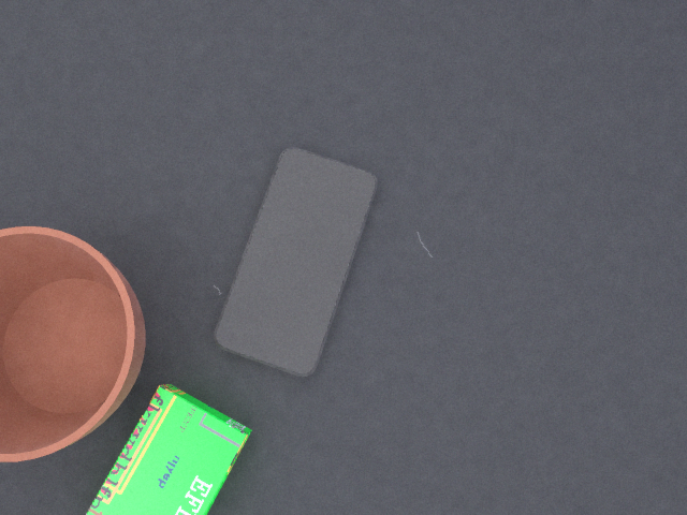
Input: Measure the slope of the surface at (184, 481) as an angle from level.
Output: About 0 degrees
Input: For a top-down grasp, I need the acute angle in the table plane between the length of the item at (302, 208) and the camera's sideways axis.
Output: About 72 degrees
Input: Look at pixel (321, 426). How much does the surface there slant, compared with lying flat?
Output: About 0 degrees
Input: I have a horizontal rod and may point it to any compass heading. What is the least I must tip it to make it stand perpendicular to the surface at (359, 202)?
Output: About 90 degrees
